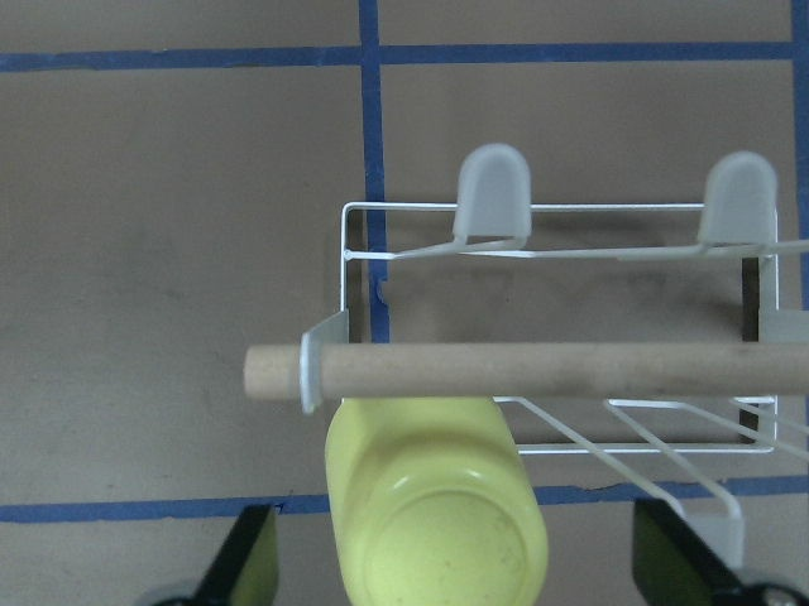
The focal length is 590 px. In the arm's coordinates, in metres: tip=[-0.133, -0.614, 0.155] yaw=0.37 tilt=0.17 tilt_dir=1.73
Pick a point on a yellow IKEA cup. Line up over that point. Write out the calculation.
Yellow IKEA cup: at (436, 518)
Where the gripper would land: (450, 514)
Error right in the picture: about -0.004 m
Error up in the picture: about 0.001 m
Picture right, in the arm's axes = (cos(yaw), sin(yaw)) = (cos(0.37), sin(0.37)) = (0.932, 0.362)
Picture up, in the arm's axes = (-sin(yaw), cos(yaw)) = (-0.362, 0.932)
Move = error right * picture right + error up * picture up = -0.004 * (0.932, 0.362) + 0.001 * (-0.362, 0.932) = (-0.004, -0.001) m
Goal = tip + move = (-0.133, -0.614) + (-0.004, -0.001) = (-0.137, -0.615) m
Length of the move = sqrt((-0.004)^2 + (-0.001)^2) = 0.004 m
Lined up before the move (within 0.02 m)? 0.004 < 0.02, so yes
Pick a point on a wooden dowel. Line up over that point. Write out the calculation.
Wooden dowel: at (459, 369)
Where the gripper would land: (450, 514)
Error right in the picture: about 0.001 m
Error up in the picture: about 0.041 m
Picture right, in the arm's axes = (cos(yaw), sin(yaw)) = (cos(0.37), sin(0.37)) = (0.932, 0.362)
Picture up, in the arm's axes = (-sin(yaw), cos(yaw)) = (-0.362, 0.932)
Move = error right * picture right + error up * picture up = 0.001 * (0.932, 0.362) + 0.041 * (-0.362, 0.932) = (-0.014, 0.039) m
Goal = tip + move = (-0.133, -0.614) + (-0.014, 0.039) = (-0.147, -0.575) m
Length of the move = sqrt((-0.014)^2 + 0.039^2) = 0.041 m
Lined up before the move (within 0.02 m)? 0.041 >= 0.02, so no
